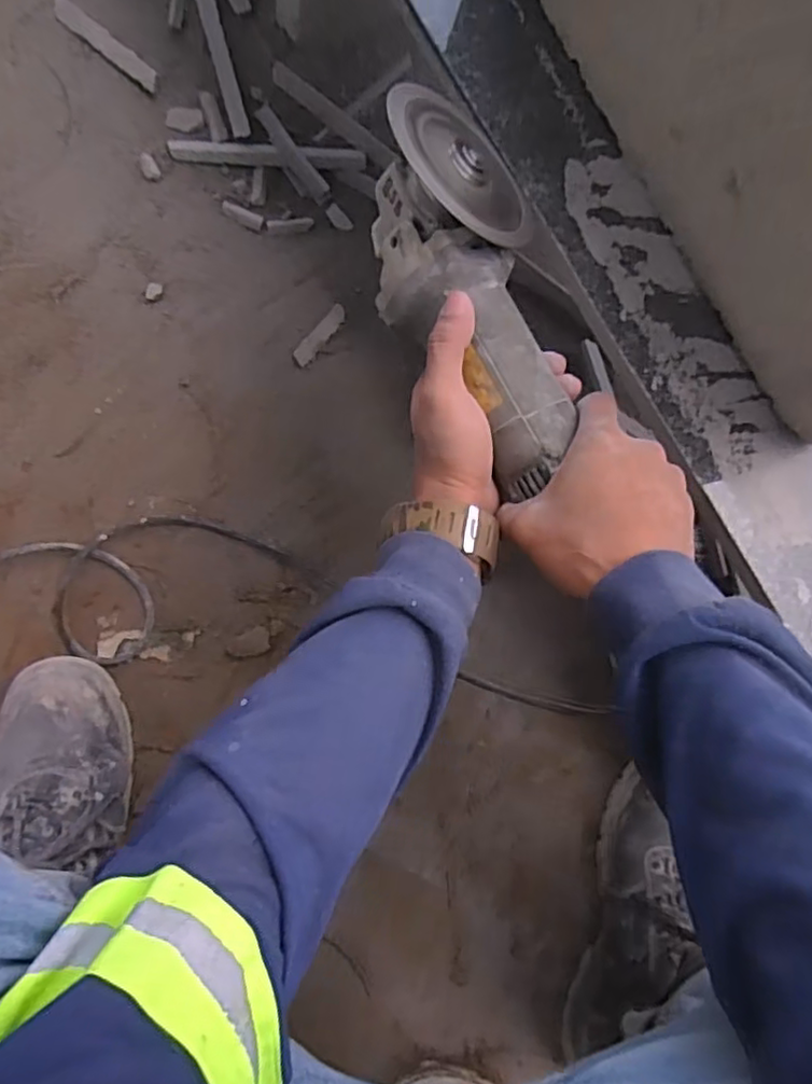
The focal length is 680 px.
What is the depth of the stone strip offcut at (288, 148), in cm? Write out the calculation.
Opposite edges: (256, 110), (325, 202)
Actual size ≈ 11.0 cm
Size in pixels = √((325 − 256)² + (202 − 110)²) = 115 px
Depth = focal length × actual size / size in pixels = 680 × 11.0 / 115 = 65.0 cm
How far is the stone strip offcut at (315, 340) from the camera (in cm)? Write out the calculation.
Opposite edges: (343, 307), (296, 365)
Actual size ≈ 7.1 cm
Size in pixels = √((343 − 296)² + (365 − 307)²) = 75 px
Depth = focal length × actual size / size in pixels = 680 × 7.1 / 75 = 64.4 cm
